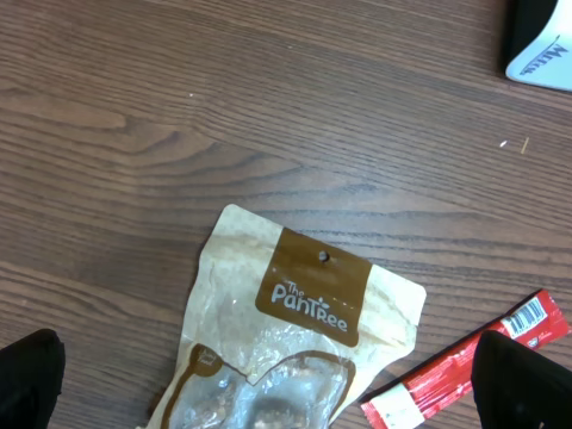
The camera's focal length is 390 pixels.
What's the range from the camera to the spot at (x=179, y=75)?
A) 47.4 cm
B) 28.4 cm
B
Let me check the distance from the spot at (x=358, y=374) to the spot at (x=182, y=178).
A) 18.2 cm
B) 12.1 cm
A
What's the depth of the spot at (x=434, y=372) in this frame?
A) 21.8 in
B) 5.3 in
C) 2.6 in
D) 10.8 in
D
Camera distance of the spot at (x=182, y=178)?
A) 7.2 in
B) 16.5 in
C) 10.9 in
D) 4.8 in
C
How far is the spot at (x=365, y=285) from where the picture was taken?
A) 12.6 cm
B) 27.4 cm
B
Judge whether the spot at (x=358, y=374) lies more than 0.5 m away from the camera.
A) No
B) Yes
A
